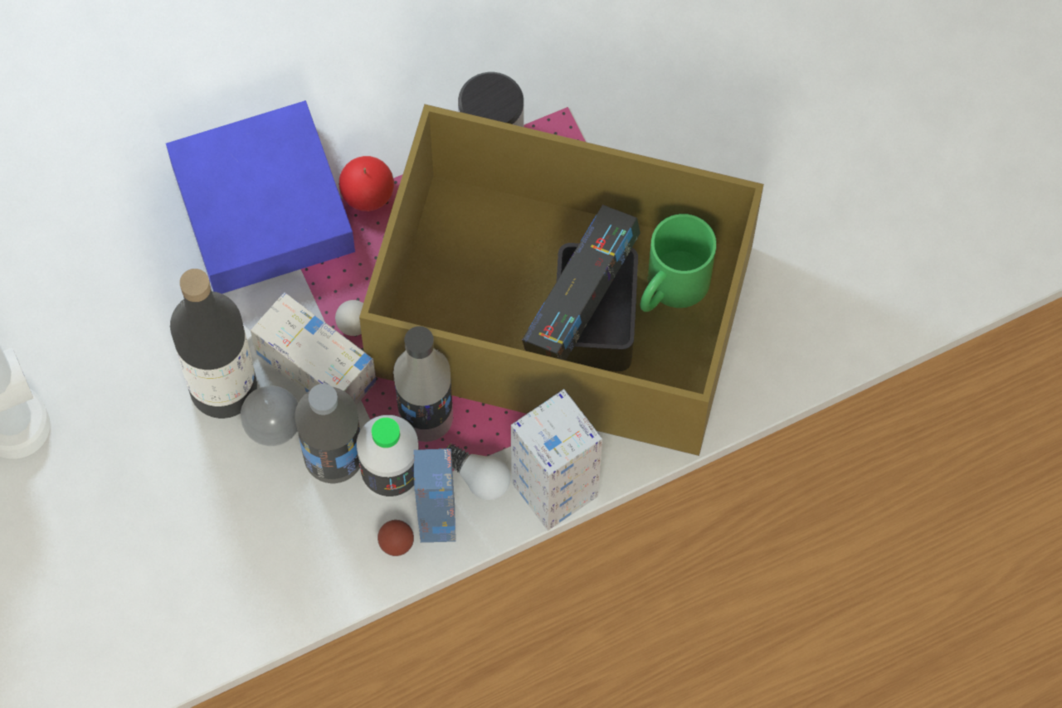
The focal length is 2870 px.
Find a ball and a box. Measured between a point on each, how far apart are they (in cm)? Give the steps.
Ball: pixel (396, 537), depth ≈ 309.2 cm
Box: pixel (582, 284), depth ≈ 312.3 cm
Offset in the image plane ≈ 33.9 cm
Depth offset = 312.3 - 309.2 = 3.1 cm
Distance = √(offset in the image plane² + depth offset²) = √(33.9² + 3.1²) = 34.0 cm
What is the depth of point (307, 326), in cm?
313.9
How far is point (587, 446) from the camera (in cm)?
297.0
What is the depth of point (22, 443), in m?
3.135
